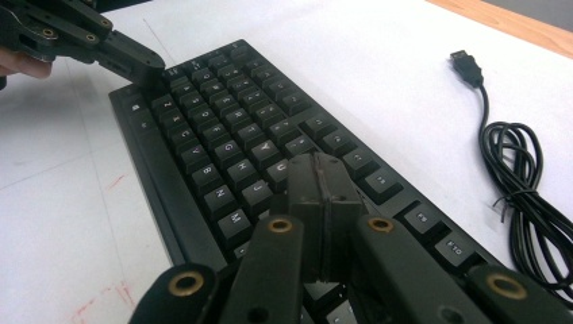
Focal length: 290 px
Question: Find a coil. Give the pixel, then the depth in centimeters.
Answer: (514, 168), 18.7 cm

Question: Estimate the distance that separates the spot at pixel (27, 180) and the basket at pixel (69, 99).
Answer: no basket in this image

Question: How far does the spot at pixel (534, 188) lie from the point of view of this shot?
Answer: roughly 16.8 cm

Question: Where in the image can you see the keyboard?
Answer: (203, 135)

